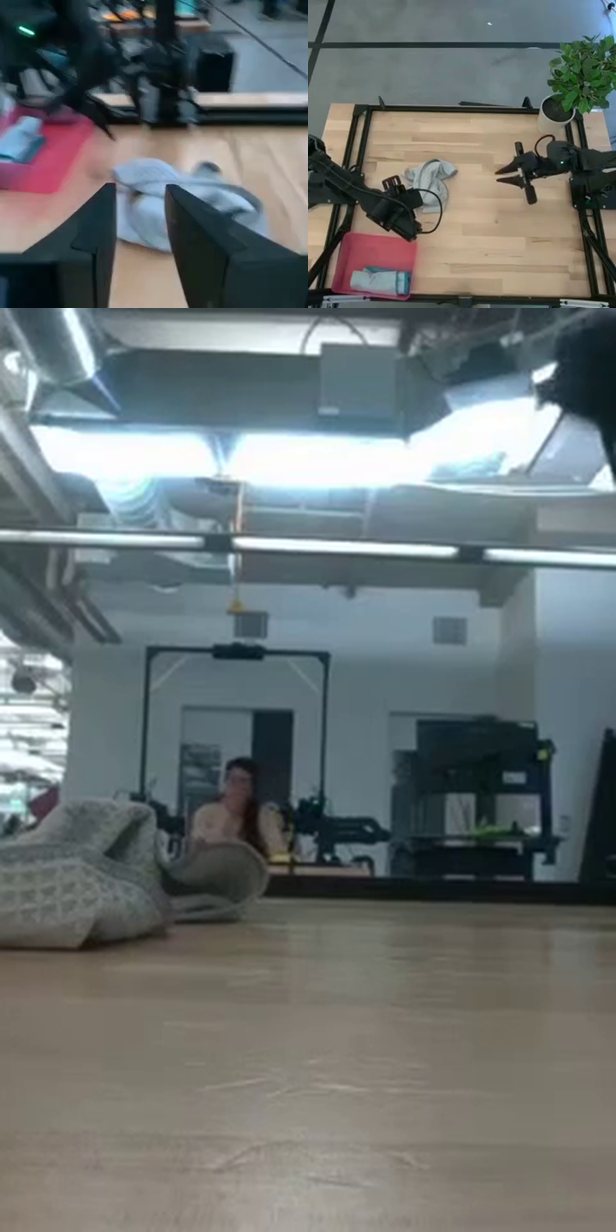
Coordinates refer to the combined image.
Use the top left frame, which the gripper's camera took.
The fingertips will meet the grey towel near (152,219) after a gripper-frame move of 3.6cm right, 16.1cm down and 23.2cm forward.
